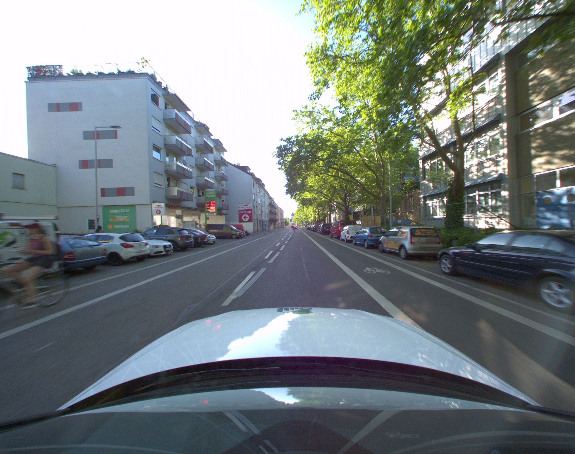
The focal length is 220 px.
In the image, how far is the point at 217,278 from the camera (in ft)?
20.5

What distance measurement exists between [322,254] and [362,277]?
181 inches

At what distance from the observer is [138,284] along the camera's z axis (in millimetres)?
6078

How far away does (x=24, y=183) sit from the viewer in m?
18.8

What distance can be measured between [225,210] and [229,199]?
12.8ft

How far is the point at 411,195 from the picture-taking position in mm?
44024

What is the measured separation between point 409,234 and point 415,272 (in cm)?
294

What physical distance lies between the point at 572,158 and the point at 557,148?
893 millimetres

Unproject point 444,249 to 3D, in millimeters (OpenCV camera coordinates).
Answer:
(4694, 736, 6593)

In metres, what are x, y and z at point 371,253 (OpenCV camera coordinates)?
(4.10, 1.38, 10.98)

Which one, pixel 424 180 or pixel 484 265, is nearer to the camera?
pixel 484 265

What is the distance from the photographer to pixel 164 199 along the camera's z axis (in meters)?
23.6

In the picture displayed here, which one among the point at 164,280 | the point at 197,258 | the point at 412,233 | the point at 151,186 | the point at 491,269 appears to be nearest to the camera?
the point at 491,269

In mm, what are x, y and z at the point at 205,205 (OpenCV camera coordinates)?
(-11629, -2687, 28965)

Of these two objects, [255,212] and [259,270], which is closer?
[259,270]

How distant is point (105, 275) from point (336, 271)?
8.16 metres

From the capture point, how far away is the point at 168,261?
10316mm

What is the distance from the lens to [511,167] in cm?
1323

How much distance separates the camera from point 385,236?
36.8ft

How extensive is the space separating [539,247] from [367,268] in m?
3.95

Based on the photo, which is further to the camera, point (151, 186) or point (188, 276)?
point (151, 186)

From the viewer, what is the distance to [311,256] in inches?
386

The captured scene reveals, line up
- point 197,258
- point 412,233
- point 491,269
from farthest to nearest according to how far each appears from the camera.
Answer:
point 197,258 → point 412,233 → point 491,269
